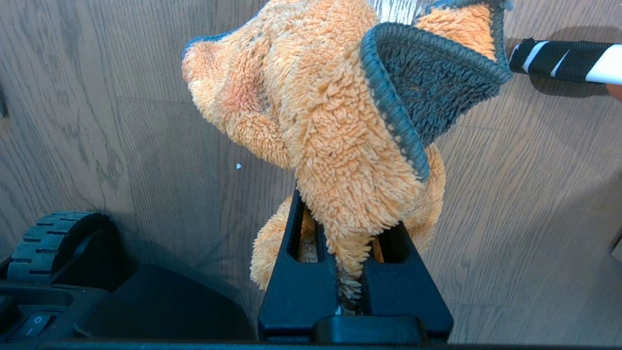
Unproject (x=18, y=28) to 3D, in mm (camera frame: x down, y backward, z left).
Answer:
(-173, -367, 346)

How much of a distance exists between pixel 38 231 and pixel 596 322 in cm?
88.5

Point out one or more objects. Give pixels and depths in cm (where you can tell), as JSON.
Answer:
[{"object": "floor", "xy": [121, 121], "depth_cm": 41.1}, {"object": "cloth", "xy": [336, 121]}]

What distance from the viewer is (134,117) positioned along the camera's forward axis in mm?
409

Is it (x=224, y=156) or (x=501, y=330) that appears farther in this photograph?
(x=501, y=330)

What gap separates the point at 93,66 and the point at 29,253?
233 millimetres

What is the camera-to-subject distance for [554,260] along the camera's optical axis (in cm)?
49.6

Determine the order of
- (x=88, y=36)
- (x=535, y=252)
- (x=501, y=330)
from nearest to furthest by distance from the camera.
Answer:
(x=88, y=36) < (x=535, y=252) < (x=501, y=330)

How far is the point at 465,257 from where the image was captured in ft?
1.626

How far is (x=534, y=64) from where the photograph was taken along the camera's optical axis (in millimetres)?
314

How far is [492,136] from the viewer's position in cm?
41.6

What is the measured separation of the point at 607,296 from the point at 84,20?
0.881 metres

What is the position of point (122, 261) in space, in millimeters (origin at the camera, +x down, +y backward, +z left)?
(139, -500, 304)

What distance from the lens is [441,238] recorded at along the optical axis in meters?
0.482

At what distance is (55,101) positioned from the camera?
402mm

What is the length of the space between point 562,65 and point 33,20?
0.573 metres

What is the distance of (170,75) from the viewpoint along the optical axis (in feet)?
1.268

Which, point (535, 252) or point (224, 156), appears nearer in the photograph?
point (224, 156)
